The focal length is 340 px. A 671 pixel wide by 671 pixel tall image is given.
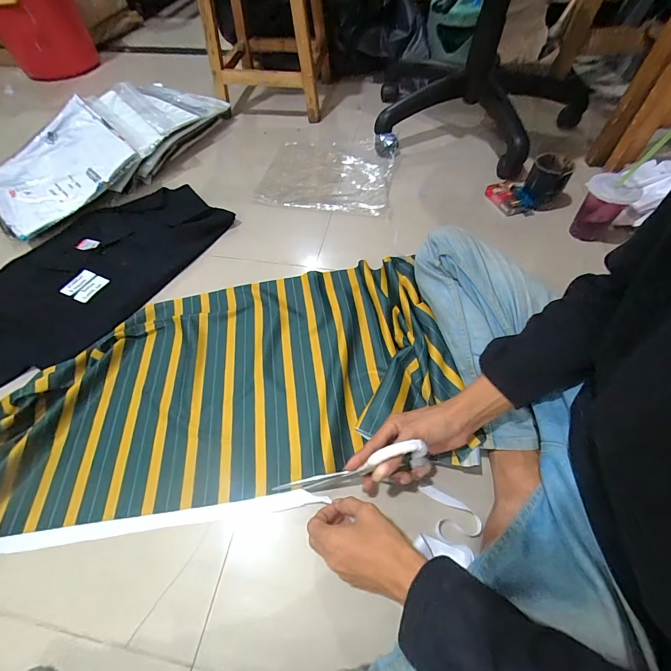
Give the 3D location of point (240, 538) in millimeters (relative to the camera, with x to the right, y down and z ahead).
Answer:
(-122, 256, 451)

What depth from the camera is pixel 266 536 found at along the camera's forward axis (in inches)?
17.80

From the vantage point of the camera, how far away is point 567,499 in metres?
0.372

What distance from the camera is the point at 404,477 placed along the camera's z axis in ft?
1.440

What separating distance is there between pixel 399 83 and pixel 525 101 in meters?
0.394

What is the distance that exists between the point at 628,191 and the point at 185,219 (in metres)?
0.914

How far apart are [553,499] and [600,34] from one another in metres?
1.664

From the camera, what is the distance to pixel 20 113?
4.051ft

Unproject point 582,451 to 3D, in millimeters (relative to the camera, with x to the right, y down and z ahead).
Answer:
(270, 124, 377)

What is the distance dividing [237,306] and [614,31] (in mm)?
1668

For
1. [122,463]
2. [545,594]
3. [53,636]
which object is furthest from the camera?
[122,463]

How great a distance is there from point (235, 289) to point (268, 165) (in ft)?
1.585

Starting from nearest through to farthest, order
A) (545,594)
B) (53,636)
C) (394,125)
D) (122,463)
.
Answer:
(545,594), (53,636), (122,463), (394,125)

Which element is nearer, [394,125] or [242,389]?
[242,389]

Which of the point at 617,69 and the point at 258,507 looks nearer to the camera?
the point at 258,507

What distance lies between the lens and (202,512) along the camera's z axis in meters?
0.464

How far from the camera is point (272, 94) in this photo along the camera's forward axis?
104.9 cm

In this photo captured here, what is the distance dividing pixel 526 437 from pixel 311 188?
0.702 metres

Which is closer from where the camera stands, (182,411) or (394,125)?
(182,411)

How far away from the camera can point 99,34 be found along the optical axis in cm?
155.2

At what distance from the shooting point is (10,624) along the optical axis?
0.414 metres

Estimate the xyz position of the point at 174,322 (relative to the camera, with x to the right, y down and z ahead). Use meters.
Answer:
(-0.294, -0.027, 0.621)

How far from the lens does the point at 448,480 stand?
0.503m
